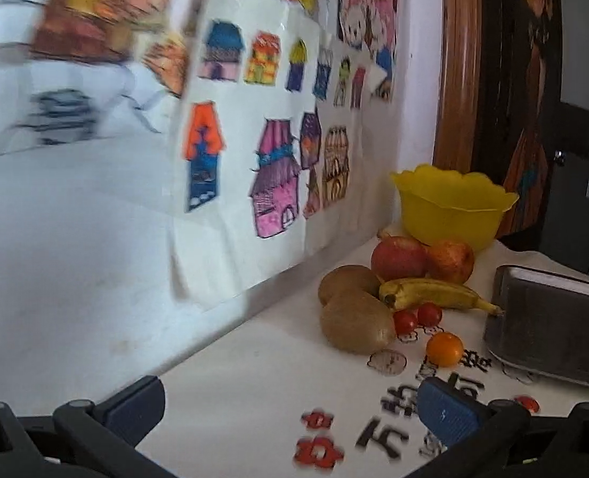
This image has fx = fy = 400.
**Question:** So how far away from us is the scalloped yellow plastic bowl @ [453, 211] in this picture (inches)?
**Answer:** approx. 21.6 in

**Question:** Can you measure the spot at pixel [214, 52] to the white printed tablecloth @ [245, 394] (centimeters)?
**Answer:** approx. 25.3 cm

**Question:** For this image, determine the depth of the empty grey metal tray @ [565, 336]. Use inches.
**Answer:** approx. 14.6 in

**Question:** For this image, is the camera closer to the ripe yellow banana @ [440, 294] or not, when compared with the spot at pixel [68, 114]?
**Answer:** no

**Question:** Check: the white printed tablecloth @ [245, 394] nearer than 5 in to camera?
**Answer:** no

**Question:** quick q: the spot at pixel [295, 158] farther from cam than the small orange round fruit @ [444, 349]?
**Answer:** yes

